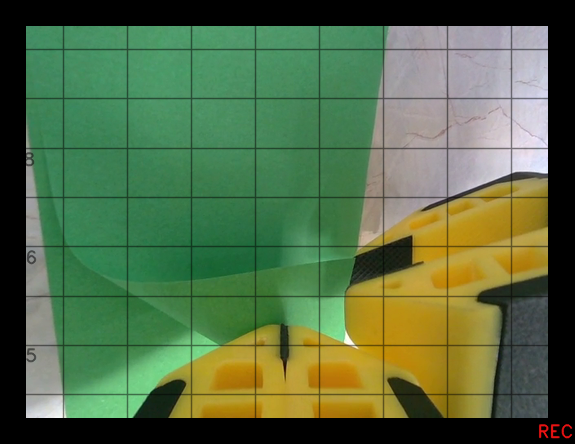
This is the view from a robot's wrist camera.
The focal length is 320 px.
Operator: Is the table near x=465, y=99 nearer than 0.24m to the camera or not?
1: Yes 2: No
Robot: 1
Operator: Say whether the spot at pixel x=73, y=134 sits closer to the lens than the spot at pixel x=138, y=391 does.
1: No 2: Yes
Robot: 2
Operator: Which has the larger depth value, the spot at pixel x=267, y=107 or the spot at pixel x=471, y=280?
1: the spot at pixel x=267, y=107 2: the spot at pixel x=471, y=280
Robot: 1
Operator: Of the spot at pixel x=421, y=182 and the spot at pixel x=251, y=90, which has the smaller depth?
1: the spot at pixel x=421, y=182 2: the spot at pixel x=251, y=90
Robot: 2
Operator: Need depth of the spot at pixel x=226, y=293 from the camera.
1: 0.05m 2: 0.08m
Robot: 2
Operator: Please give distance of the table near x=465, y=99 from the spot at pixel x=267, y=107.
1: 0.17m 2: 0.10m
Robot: 2
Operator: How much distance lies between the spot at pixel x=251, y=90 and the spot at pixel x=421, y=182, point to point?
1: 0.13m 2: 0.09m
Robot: 2
